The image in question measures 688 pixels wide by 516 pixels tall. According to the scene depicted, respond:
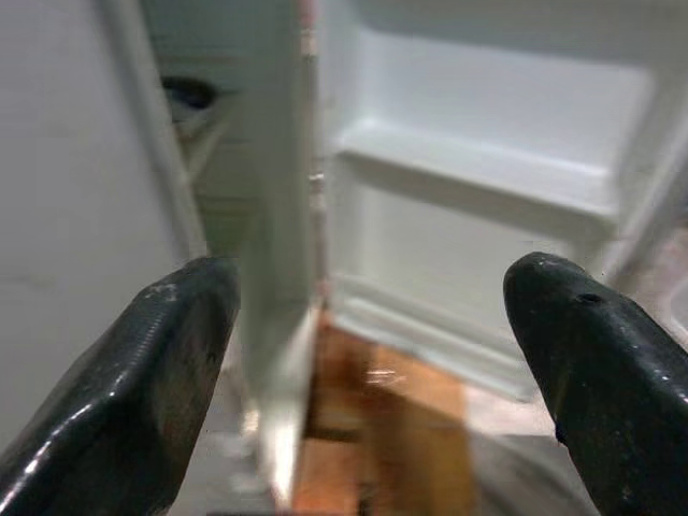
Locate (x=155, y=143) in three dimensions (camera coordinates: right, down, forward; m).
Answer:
(-0.085, -0.051, 0.190)

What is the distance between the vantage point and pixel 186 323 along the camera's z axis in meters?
0.07

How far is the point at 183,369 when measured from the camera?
70mm

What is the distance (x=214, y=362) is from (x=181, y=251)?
0.15 meters

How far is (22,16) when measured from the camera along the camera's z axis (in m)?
0.15

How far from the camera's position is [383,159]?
0.53 metres

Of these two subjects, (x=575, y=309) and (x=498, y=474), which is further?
(x=498, y=474)

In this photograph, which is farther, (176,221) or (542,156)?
(542,156)

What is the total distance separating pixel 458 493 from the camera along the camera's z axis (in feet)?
2.70

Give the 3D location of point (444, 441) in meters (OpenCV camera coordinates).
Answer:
(0.199, 0.372, 0.884)

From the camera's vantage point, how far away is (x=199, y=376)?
78 millimetres

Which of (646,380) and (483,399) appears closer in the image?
(646,380)

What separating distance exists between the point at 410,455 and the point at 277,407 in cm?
32.8

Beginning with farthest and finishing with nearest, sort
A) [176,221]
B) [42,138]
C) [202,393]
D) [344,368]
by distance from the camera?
[344,368], [176,221], [42,138], [202,393]

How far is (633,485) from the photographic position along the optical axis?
6.2 cm

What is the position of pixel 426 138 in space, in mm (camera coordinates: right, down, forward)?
(96, -148, 528)

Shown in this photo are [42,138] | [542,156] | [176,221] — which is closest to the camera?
[42,138]

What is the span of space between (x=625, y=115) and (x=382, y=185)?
0.904 feet

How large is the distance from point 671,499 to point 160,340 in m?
0.07

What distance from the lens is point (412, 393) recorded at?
948mm

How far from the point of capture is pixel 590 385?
0.235 ft

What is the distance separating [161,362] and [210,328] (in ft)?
0.06

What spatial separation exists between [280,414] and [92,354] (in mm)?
668
